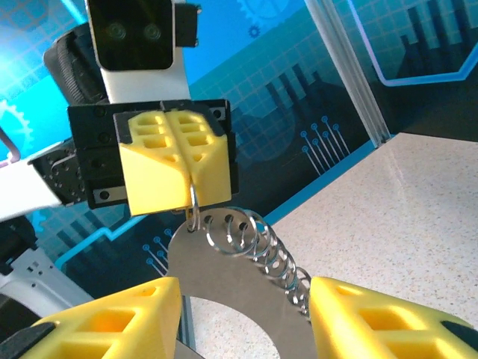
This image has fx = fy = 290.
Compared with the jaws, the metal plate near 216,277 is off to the left.
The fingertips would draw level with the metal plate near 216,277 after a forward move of 4 centimeters.
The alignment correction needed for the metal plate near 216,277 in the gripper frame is 1 centimeter left and 3 centimeters down.
